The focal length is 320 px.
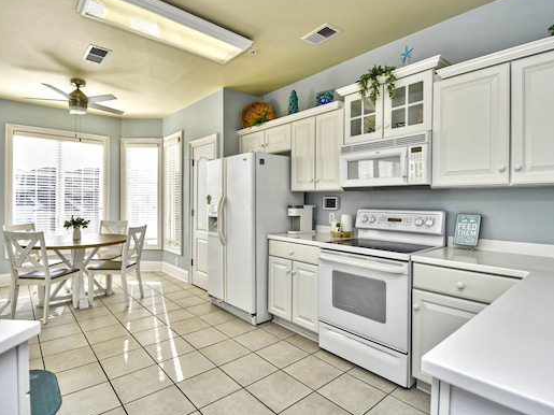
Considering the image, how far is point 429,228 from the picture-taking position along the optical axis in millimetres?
2494

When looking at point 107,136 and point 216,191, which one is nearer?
point 216,191

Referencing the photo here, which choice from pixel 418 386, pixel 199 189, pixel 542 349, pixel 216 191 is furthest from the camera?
pixel 199 189

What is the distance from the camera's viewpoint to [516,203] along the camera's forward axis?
221cm

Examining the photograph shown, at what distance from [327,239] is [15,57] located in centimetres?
364

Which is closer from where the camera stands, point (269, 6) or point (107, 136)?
point (269, 6)

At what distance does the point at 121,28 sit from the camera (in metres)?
2.51

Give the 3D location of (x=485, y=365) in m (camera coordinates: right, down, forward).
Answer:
(0.44, 0.33, 0.69)

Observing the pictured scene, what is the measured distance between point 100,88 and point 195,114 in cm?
127

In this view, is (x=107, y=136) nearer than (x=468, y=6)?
No

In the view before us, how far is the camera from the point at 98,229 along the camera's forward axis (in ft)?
17.7

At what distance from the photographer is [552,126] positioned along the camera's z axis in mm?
1834

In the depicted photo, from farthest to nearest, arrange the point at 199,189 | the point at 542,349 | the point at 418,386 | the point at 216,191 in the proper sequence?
1. the point at 199,189
2. the point at 216,191
3. the point at 418,386
4. the point at 542,349

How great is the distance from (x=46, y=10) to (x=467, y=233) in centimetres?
356

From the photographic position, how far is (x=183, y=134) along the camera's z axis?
5.00 m

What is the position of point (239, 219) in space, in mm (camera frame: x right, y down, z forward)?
(-403, 130, 3348)

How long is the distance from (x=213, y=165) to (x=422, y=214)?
229 cm

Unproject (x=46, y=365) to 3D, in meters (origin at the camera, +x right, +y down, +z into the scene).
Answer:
(-1.77, 1.21, 2.42)

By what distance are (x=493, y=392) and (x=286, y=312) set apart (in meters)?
2.57

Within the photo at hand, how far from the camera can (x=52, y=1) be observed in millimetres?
2241

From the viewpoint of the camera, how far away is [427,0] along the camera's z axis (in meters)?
2.30

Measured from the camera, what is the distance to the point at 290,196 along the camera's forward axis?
11.6ft

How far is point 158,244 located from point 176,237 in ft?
1.95
